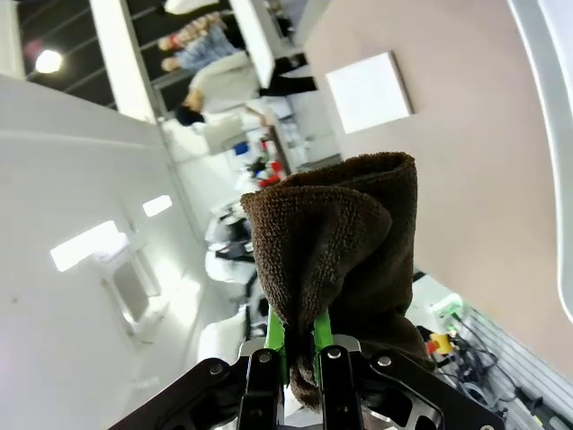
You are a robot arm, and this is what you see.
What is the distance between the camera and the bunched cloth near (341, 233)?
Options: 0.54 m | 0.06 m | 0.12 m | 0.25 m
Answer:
0.12 m
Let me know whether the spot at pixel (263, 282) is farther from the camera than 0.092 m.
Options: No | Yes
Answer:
Yes
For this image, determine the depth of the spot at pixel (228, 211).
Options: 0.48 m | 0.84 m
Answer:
0.84 m
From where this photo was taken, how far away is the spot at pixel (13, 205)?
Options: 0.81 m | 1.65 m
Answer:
1.65 m
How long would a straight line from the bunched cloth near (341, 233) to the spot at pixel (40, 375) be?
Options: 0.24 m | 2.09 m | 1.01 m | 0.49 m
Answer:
2.09 m
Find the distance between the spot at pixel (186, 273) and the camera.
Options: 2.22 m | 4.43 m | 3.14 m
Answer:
4.43 m
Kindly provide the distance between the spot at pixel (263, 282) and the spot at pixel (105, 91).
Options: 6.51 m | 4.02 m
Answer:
6.51 m
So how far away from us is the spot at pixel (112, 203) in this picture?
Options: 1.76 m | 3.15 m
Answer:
3.15 m
